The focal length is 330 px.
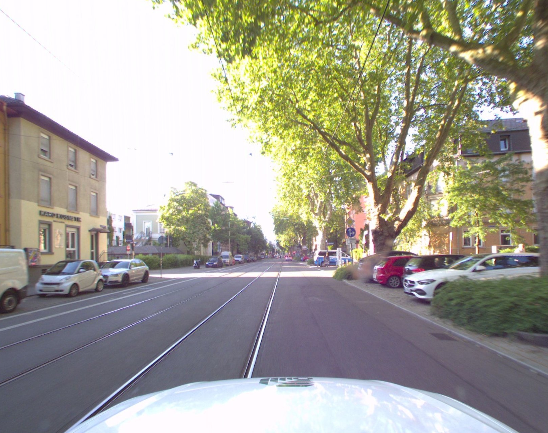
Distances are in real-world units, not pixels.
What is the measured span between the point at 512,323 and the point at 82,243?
26660 mm

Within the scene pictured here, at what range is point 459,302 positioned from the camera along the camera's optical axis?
7032 millimetres

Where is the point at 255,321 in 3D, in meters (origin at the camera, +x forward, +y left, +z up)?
(7.42, 0.43, -2.43)

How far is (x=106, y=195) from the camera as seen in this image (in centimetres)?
2857

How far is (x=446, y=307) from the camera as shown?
742 centimetres

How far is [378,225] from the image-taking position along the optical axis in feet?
64.4

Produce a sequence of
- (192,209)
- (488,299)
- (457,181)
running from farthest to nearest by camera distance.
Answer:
(192,209)
(457,181)
(488,299)

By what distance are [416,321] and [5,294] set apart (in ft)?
39.3

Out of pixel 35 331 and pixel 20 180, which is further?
pixel 20 180

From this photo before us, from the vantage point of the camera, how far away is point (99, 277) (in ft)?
51.1

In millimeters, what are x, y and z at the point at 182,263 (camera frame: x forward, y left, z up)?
(44929, 12621, -6447)

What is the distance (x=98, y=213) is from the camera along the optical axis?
88.7 feet

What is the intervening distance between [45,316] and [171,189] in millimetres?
45892

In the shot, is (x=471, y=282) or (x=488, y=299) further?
(x=471, y=282)

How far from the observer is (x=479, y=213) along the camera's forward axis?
30.4 meters

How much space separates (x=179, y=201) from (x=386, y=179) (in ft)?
127

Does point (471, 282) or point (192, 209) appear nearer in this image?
point (471, 282)

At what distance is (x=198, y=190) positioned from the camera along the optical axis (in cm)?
5439

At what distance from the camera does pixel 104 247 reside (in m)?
27.6

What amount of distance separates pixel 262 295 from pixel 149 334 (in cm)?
621

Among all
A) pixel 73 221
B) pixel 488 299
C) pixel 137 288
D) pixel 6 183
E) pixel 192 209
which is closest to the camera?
pixel 488 299

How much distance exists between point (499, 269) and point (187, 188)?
5080 cm

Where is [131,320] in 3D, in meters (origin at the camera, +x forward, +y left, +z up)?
(7.95, 3.53, -2.55)
